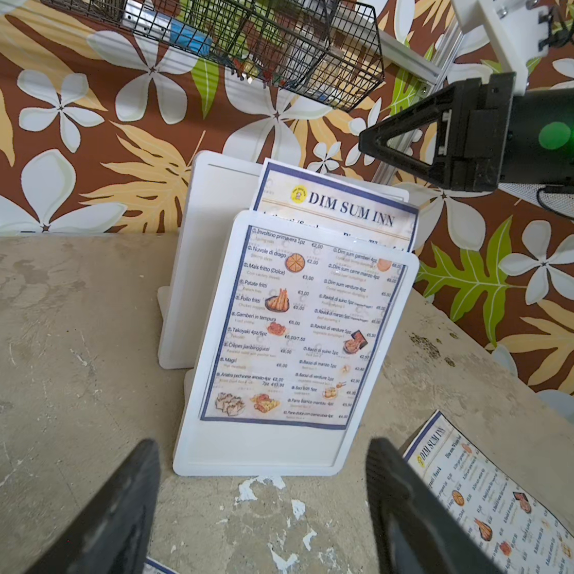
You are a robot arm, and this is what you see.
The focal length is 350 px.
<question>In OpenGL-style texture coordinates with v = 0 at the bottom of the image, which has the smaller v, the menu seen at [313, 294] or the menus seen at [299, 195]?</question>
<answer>the menu</answer>
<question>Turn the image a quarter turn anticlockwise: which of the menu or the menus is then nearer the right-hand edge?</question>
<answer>the menu</answer>
